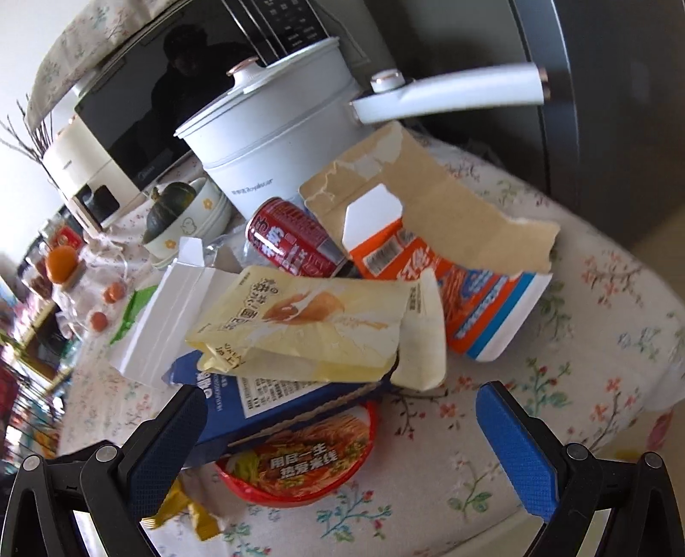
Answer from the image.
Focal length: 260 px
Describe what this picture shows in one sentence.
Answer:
A gripper reaches toward a cluttered table with a floral cloth, where food packaging, a can and a white lidded pot are piled together.
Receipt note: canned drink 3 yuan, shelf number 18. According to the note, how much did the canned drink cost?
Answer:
The canned drink cost 3 yuan.
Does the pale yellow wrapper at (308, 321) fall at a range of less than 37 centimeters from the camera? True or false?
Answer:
true
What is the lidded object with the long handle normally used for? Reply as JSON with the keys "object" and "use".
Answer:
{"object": "pot", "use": "cooking food"}
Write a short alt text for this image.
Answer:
Food packages and a white pot crowd a flower-patterned tabletop.
